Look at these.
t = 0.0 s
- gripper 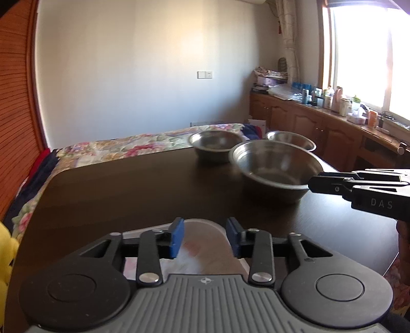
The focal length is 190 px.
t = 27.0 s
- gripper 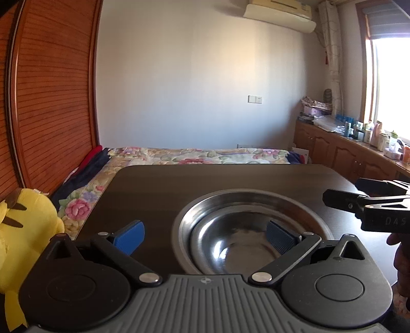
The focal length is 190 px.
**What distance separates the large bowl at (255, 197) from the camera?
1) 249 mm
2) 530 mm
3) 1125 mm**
1

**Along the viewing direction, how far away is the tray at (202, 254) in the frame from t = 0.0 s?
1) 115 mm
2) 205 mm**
2

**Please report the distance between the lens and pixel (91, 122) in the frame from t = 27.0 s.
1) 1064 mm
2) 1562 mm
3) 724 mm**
1

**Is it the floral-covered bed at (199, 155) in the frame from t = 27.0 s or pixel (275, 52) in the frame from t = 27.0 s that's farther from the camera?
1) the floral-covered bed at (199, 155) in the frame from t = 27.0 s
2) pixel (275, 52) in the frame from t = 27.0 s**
2

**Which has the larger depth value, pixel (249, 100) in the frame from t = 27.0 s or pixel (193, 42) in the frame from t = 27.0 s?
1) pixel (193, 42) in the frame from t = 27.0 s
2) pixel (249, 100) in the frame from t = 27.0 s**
2

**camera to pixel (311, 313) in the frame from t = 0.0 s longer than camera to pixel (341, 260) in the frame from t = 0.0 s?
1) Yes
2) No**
2

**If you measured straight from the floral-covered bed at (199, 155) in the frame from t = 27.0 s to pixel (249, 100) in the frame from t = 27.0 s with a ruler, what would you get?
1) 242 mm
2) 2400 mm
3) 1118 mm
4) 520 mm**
3

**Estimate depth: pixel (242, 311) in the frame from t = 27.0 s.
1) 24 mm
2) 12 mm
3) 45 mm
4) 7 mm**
3

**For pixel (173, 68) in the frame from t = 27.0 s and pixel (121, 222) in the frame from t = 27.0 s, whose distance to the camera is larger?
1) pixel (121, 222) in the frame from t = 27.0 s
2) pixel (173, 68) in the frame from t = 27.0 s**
2

